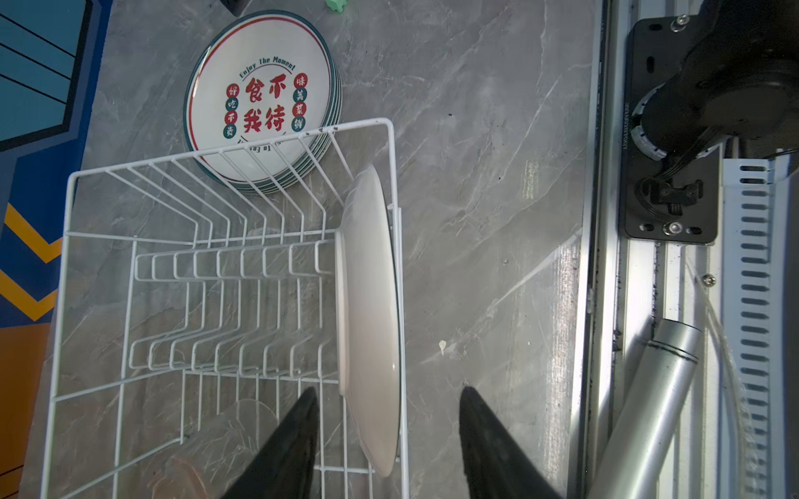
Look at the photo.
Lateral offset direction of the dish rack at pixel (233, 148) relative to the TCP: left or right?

Left, no doubt.

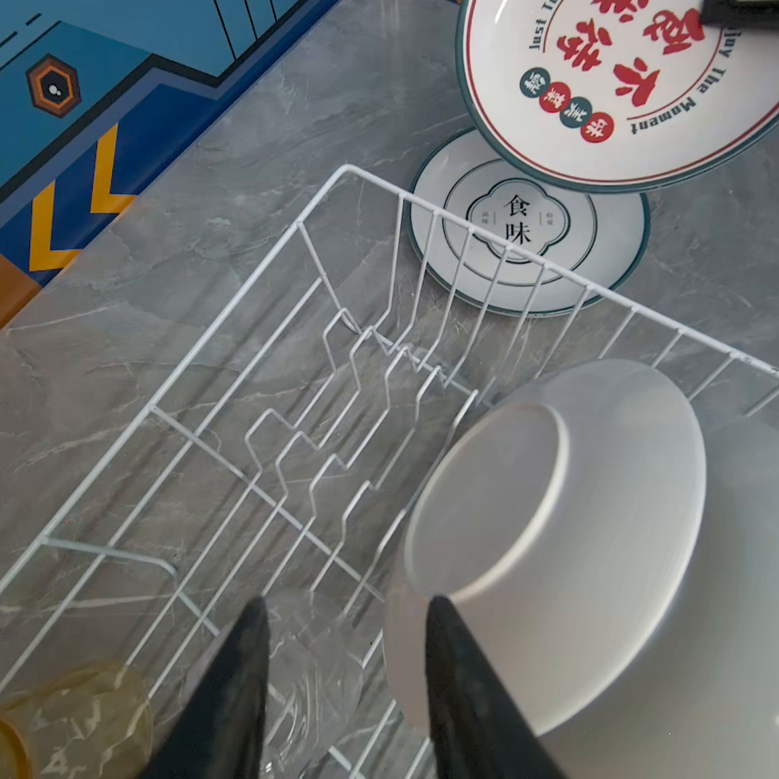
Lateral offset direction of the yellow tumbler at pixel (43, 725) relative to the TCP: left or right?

Left, no doubt.

